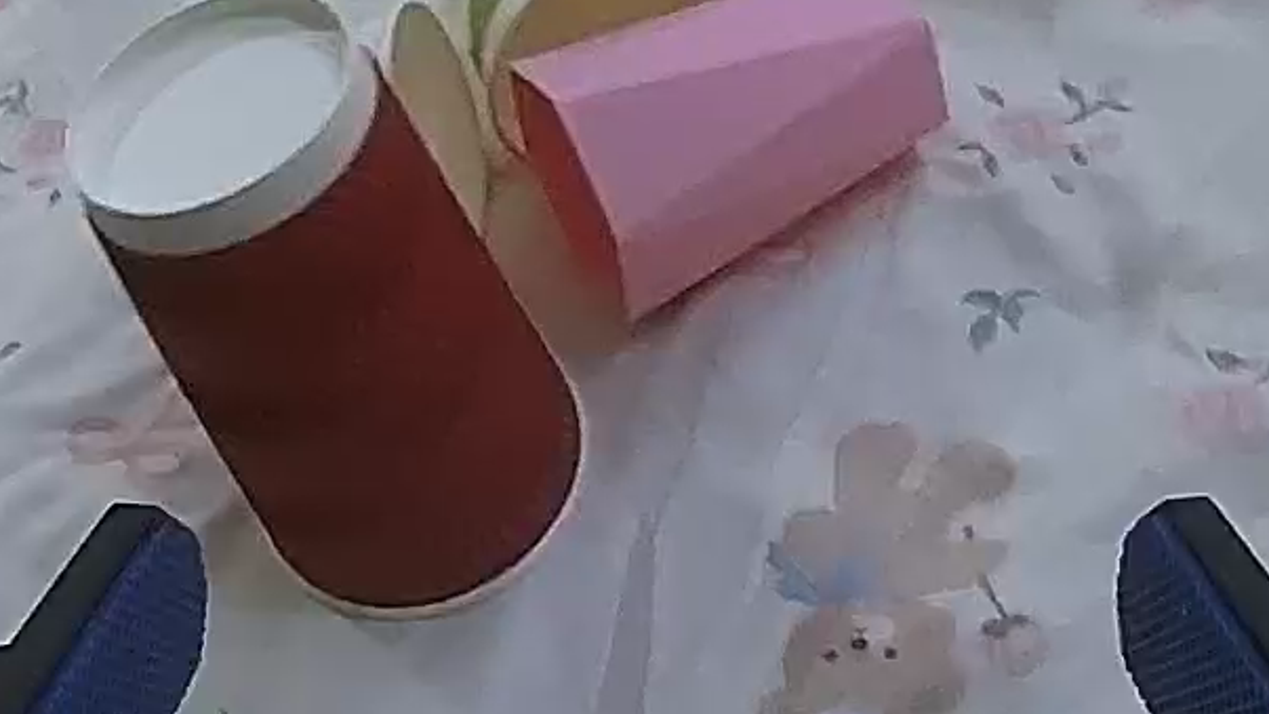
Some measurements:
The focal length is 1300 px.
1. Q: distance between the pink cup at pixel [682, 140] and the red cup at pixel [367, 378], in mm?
around 93 millimetres
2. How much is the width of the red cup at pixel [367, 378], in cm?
around 6.5 centimetres
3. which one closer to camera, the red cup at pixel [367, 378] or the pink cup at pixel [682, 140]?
the red cup
